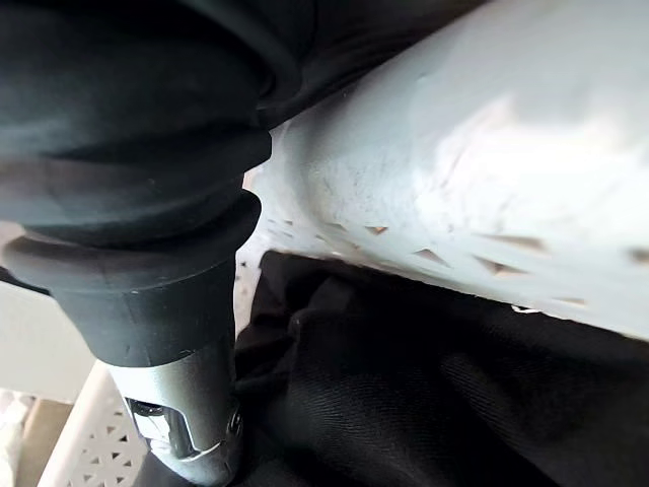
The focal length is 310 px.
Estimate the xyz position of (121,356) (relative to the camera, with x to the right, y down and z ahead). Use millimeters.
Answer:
(-39, 20, 63)

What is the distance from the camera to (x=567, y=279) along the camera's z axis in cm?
6.0

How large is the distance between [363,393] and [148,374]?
0.052 metres

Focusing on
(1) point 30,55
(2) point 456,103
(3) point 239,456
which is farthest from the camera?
(3) point 239,456

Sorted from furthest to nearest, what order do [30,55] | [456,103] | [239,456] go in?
[239,456]
[456,103]
[30,55]

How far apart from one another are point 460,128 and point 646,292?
0.042 metres

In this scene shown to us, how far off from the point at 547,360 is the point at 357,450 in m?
0.054

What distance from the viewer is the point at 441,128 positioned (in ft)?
0.203

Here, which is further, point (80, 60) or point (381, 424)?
point (381, 424)

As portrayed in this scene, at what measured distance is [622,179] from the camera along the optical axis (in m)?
0.042

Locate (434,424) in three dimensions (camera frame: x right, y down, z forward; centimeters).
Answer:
(3.0, 4.2, 7.7)

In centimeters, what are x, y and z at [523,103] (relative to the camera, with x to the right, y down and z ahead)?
(3.5, -2.6, 5.2)

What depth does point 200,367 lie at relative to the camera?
0.068 meters

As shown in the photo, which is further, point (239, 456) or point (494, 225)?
point (239, 456)

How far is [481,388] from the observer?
0.260 ft

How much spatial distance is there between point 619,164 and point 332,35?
0.190ft

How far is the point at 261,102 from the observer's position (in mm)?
65

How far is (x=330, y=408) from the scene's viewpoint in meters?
0.082

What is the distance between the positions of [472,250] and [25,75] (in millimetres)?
79

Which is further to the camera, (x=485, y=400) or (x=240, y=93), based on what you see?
(x=485, y=400)

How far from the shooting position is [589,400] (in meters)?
0.073

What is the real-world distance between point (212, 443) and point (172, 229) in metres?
0.058

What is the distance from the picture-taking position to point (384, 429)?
77mm
